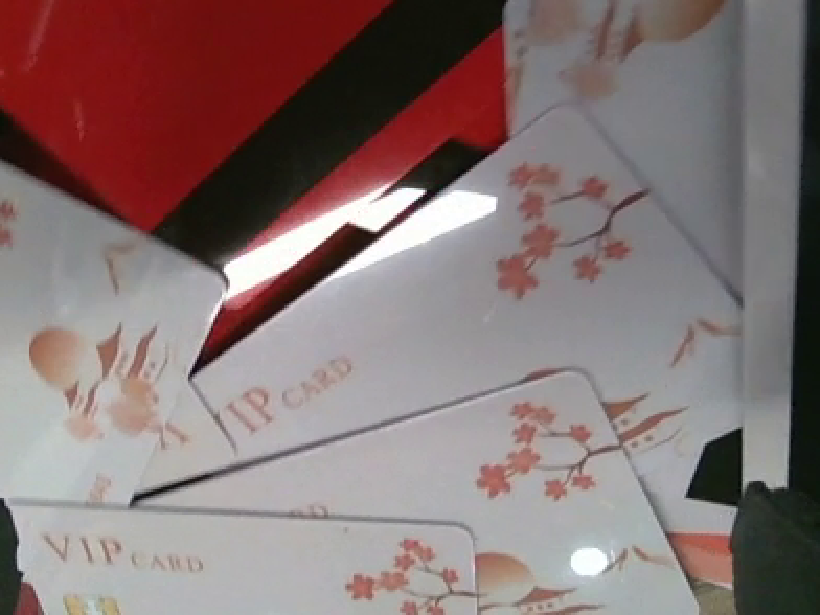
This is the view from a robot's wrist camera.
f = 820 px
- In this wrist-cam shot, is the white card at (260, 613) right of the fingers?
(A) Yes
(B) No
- B
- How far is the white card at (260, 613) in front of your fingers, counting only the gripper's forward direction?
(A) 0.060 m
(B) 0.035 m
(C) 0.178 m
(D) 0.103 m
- B
